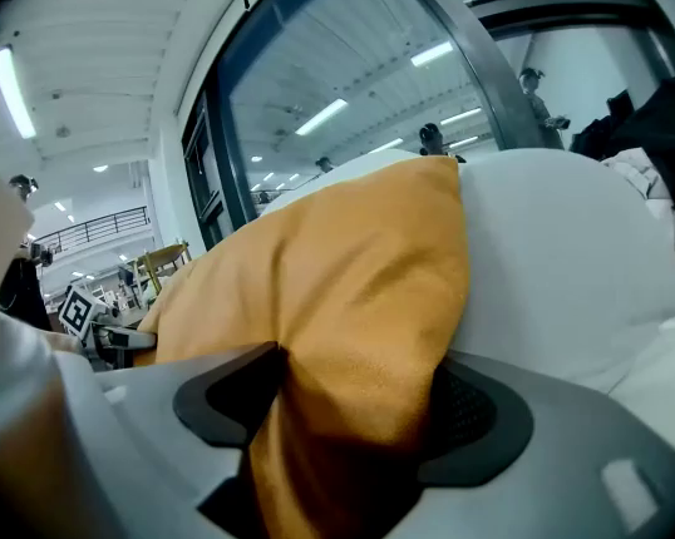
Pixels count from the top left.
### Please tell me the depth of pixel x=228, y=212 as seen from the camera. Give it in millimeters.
1308 mm

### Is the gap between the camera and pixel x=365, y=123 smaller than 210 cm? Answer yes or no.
no

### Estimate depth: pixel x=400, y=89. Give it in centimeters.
267.7 cm

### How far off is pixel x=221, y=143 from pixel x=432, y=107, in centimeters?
462.9 cm

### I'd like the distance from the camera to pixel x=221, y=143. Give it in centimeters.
122.9 cm

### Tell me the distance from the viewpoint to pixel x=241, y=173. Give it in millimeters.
1357 mm

